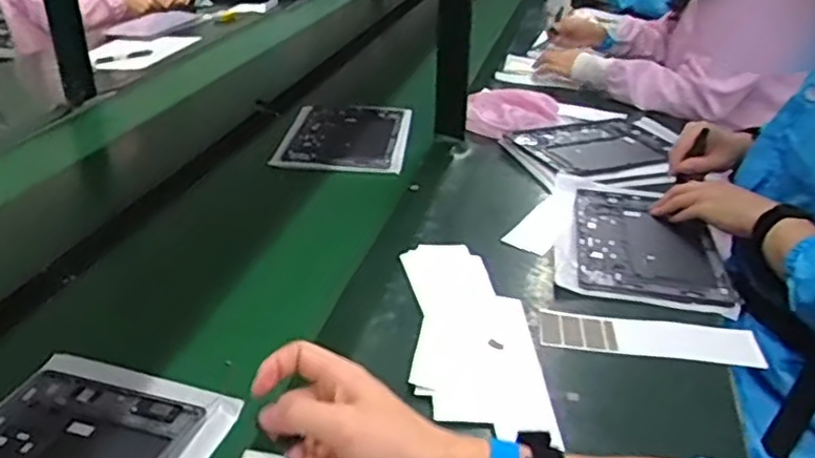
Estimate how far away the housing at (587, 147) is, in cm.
116.9
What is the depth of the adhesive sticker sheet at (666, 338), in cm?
73.3
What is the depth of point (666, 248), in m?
0.889
